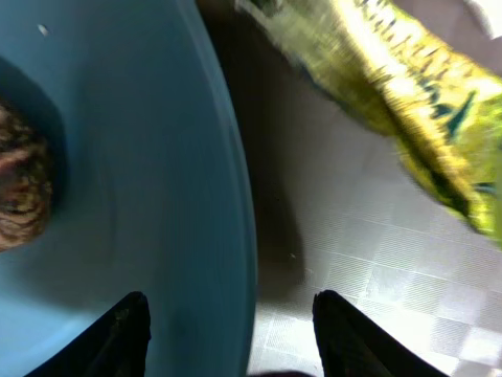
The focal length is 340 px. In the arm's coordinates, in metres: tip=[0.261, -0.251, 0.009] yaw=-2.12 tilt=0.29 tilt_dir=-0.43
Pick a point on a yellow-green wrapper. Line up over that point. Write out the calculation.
Yellow-green wrapper: pixel (470, 127)
Spot straight below the gripper: (230, 288)
Gap right in the picture ≈ 0.055 m
Gap up in the picture ≈ 0.051 m
Picture right, in the arm's axes = (cos(yaw), sin(yaw)) = (cos(-2.12), sin(-2.12)) = (-0.522, -0.853)
Picture up, in the arm's axes = (-sin(yaw), cos(yaw)) = (0.853, -0.522)
Move = gap right × picture right + gap up × picture up = 0.055 × (-0.522, -0.853) + 0.051 × (0.853, -0.522) = (0.015, -0.074) m
Goal = tip + move = (0.261, -0.251) + (0.015, -0.074) = (0.276, -0.325) m
Length of the move = √(0.015² + (-0.074)²) = 0.076 m
Lined up to begin with (within 0.02 m)? 0.076 ≥ 0.02, so no
